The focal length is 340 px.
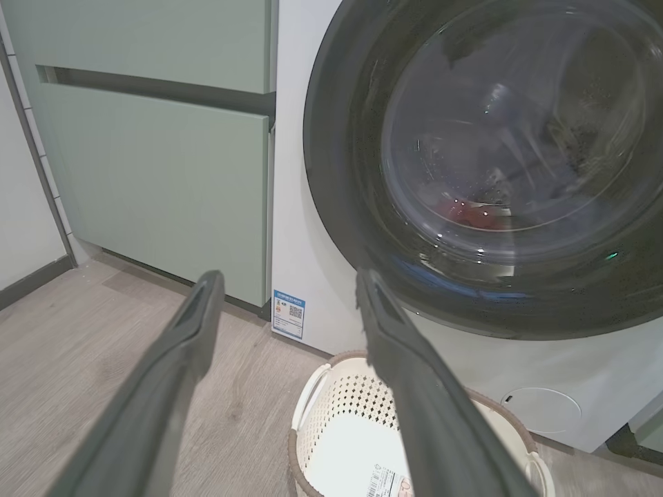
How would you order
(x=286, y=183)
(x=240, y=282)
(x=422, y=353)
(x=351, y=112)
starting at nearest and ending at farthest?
(x=422, y=353), (x=351, y=112), (x=286, y=183), (x=240, y=282)

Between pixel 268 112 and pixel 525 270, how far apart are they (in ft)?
1.328

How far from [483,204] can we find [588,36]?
0.204 meters

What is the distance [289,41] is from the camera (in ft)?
1.319

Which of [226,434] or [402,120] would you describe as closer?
[402,120]

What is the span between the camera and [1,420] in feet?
1.773

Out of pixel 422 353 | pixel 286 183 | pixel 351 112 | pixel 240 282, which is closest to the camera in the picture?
pixel 422 353

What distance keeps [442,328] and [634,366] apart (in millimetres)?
245

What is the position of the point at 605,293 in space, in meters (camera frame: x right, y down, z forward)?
(0.309, 0.051, 0.406)

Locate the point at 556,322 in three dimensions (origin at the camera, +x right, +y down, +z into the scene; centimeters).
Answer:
(27.5, 9.1, 44.1)

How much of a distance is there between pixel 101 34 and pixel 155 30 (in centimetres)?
11.9

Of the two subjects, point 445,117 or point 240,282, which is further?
point 240,282

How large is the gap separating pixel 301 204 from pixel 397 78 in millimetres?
221

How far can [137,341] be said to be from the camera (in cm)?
72.0

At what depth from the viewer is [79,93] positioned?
57.4cm

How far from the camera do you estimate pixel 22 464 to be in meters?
0.492

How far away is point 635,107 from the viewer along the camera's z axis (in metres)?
0.344

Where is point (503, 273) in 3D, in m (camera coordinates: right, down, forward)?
(0.223, 0.033, 0.466)

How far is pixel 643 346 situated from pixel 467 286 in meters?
0.229

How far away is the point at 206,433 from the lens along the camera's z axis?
1.869 ft

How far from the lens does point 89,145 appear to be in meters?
0.643

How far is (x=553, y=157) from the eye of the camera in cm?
40.2

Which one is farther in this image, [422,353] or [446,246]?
[446,246]
